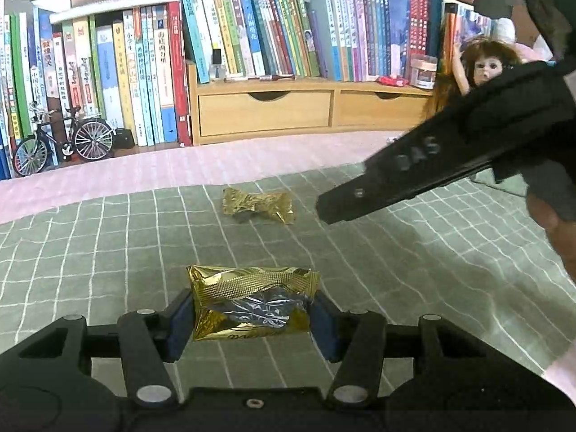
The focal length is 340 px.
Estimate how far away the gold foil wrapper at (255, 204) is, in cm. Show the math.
Real size ~ 7.1 cm
Edges: (222, 202), (292, 208)
Size in pixels = sqrt((292 - 222)**2 + (208 - 202)**2) = 70 px
Depth = focal length * real size / size in pixels = 340 * 7.1 / 70 = 34.5 cm
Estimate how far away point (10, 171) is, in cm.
42.4
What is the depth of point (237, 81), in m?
0.52
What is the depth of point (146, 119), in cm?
51.0
